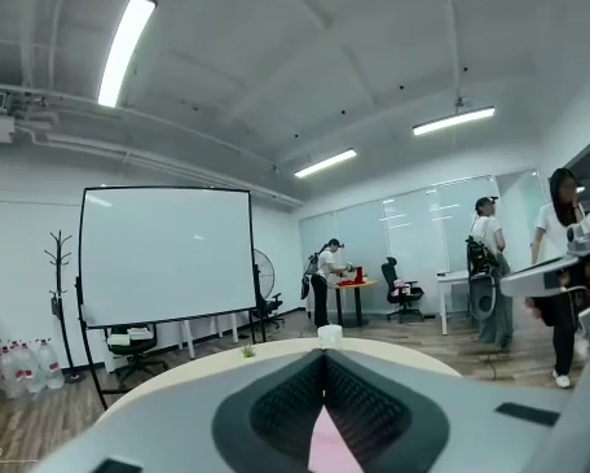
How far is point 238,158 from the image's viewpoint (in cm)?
403.4

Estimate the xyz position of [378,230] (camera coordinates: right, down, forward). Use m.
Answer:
(1.697, -0.152, 3.759)

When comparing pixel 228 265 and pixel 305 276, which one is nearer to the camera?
pixel 228 265

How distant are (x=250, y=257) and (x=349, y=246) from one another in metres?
3.101

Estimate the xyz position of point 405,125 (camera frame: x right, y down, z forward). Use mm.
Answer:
(2069, -2215, 3182)

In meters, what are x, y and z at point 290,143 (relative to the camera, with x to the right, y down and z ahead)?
(-0.123, -1.993, 4.016)

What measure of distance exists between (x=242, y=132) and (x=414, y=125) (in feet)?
10.886

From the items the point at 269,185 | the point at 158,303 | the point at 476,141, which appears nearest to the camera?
the point at 158,303

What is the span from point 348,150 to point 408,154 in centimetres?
156.3

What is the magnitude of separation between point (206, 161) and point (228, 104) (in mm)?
1136

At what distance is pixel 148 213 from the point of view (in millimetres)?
1154

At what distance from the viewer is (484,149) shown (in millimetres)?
2496

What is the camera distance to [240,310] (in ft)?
4.343

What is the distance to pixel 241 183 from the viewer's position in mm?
3563

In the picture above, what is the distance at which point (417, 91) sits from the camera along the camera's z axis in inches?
93.74

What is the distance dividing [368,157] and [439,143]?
152.0cm

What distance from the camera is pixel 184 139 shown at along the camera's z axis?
3191 millimetres

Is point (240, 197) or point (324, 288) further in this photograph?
point (324, 288)

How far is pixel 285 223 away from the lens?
4.948 meters

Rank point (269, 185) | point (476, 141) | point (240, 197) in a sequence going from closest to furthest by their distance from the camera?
point (240, 197)
point (476, 141)
point (269, 185)

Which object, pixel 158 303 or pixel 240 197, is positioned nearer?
pixel 158 303

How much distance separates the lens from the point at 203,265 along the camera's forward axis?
4.168 feet

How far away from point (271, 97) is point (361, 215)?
2813 millimetres
